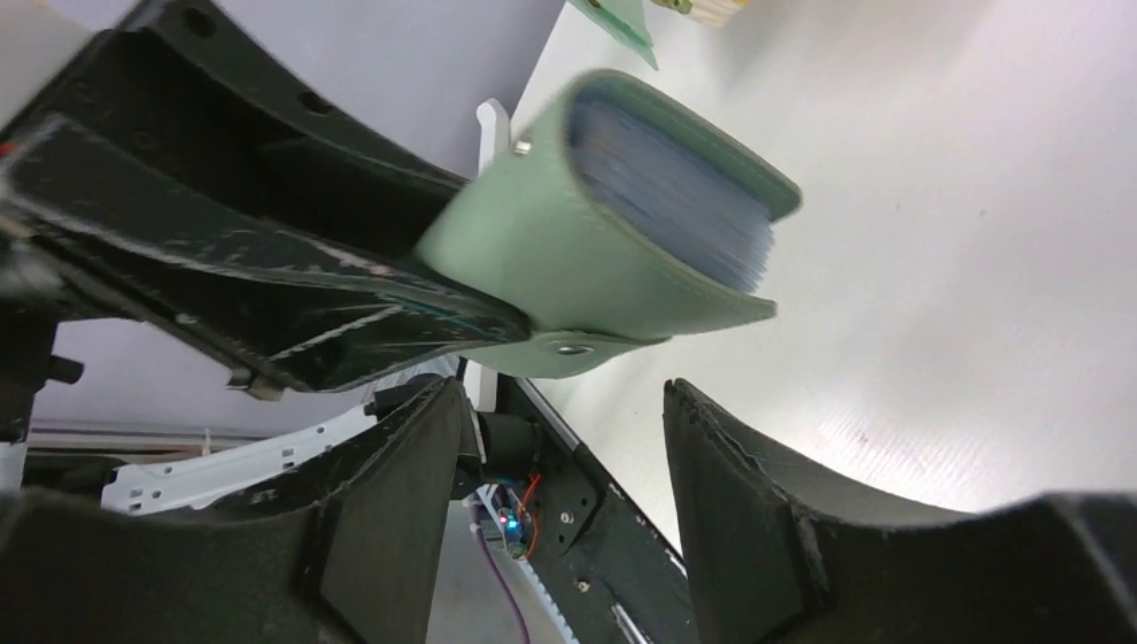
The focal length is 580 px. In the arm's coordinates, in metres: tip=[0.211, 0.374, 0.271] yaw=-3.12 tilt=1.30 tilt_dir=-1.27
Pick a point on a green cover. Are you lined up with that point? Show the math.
Green cover: pixel (523, 240)
Spot straight below the gripper: (892, 447)
Offset right in the picture ≈ 0.016 m, after correcting for the viewing angle (in raw pixels, the point is left of the landing spot)
Offset up in the picture ≈ 0.028 m
Picture right, in the arm's axes = (cos(yaw), sin(yaw)) = (cos(-3.12), sin(-3.12)) = (-1.000, -0.022)
Picture up, in the arm's axes = (-sin(yaw), cos(yaw)) = (0.022, -1.000)
Move = offset right * picture right + offset up * picture up = 0.016 * (-1.000, -0.022) + 0.028 * (0.022, -1.000) = (-0.015, -0.028) m
New position = tip + move = (0.211, 0.374) + (-0.015, -0.028) = (0.196, 0.346) m
Length of the move = sqrt((-0.015)^2 + (-0.028)^2) = 0.032 m
Lined up (within 0.02 m)? 0.032 >= 0.02, so no
